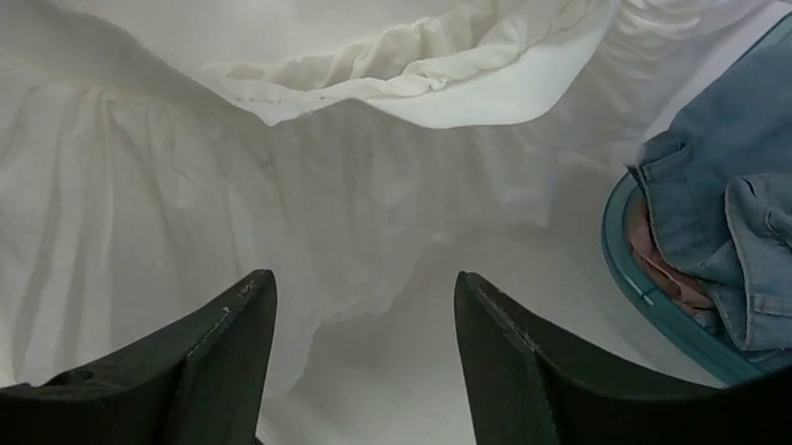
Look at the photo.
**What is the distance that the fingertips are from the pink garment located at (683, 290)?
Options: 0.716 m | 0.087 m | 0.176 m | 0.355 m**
0.355 m

